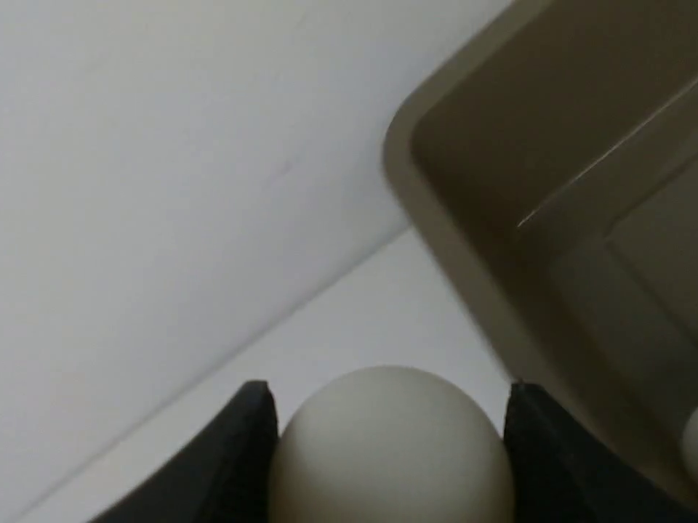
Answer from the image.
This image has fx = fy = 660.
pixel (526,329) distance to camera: 21.3 cm
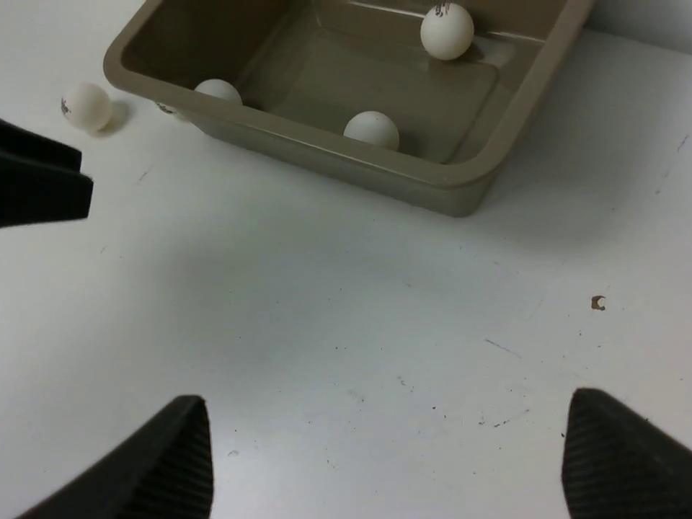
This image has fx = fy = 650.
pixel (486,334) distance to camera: 40.4 cm
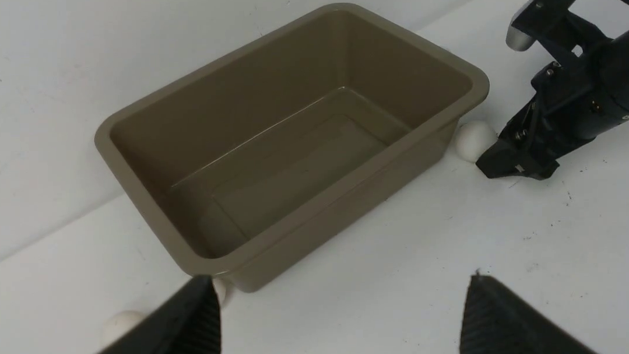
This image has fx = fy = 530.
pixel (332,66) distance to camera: 60.9 cm
